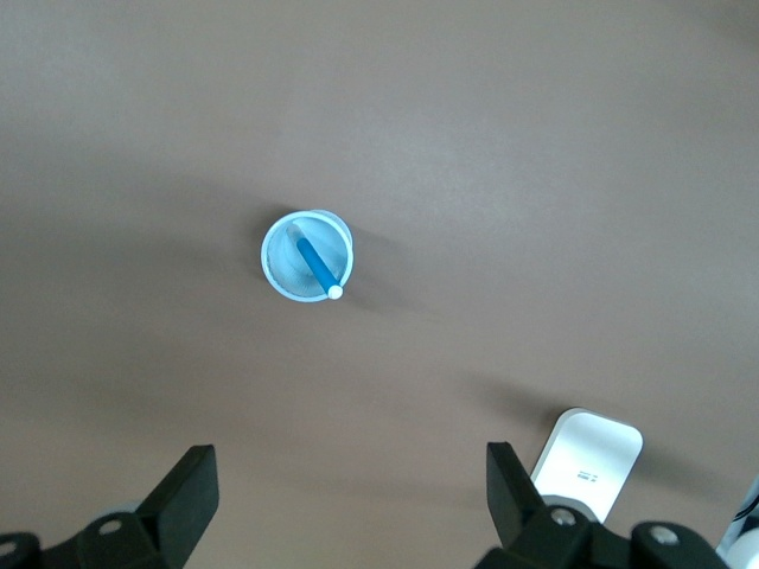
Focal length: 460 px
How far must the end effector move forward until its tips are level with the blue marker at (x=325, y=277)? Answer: That'd be 0.291 m.
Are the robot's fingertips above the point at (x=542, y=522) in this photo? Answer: Yes.
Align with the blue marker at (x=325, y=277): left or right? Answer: Confirmed: left.
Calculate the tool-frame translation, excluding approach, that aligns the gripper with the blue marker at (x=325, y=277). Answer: Shift 0.042 m left and 0.035 m up.
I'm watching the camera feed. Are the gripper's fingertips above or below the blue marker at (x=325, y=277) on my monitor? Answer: In the 2D image, the gripper's fingertips are below the blue marker at (x=325, y=277).
